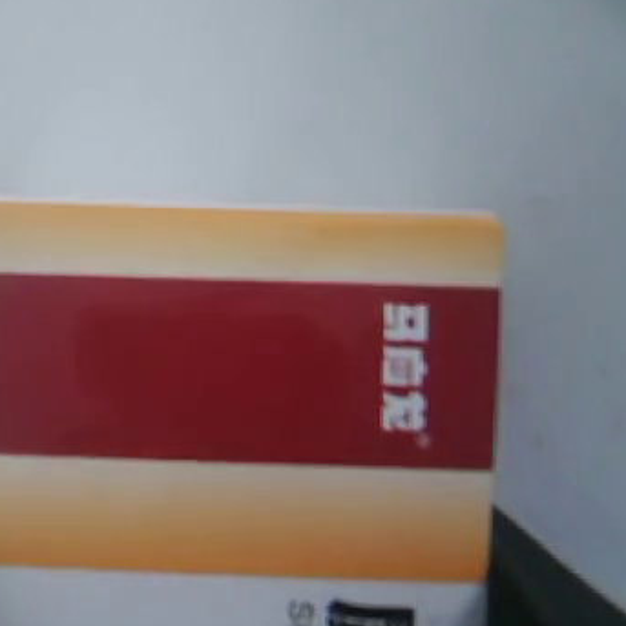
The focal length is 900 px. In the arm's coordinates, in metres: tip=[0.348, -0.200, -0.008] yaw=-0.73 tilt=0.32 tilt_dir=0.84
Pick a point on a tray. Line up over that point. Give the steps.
Tray: at (280, 64)
Where the gripper would land: (235, 553)
Error right in the picture ≈ 0.006 m
Error up in the picture ≈ 0.067 m
Picture right, in the arm's axes = (cos(yaw), sin(yaw)) = (cos(-0.73), sin(-0.73)) = (0.745, -0.667)
Picture up, in the arm's axes = (-sin(yaw), cos(yaw)) = (0.667, 0.745)
Move = error right × picture right + error up × picture up = 0.006 × (0.745, -0.667) + 0.067 × (0.667, 0.745) = (0.049, 0.046) m
Target = tip + move = (0.348, -0.200) + (0.049, 0.046) = (0.397, -0.154) m
Length of the move = √(0.049² + 0.046²) = 0.067 m
Lined up to begin with (within 0.02 m)? 0.067 ≥ 0.02, so no
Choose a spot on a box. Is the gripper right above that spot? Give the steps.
Box: at (236, 389)
Where the gripper would land: (235, 553)
Error right in the picture ≈ 0.000 m
Error up in the picture ≈ 0.024 m
Picture right, in the arm's axes = (cos(yaw), sin(yaw)) = (cos(-0.73), sin(-0.73)) = (0.745, -0.667)
Picture up, in the arm's axes = (-sin(yaw), cos(yaw)) = (0.667, 0.745)
Move = error right × picture right + error up × picture up = 0.000 × (0.745, -0.667) + 0.024 × (0.667, 0.745) = (0.016, 0.018) m
Target = tip + move = (0.348, -0.200) + (0.016, 0.018) = (0.364, -0.182) m
Length of the move = √(0.016² + 0.018²) = 0.024 m
Lined up (within 0.02 m)? 0.024 ≥ 0.02, so no
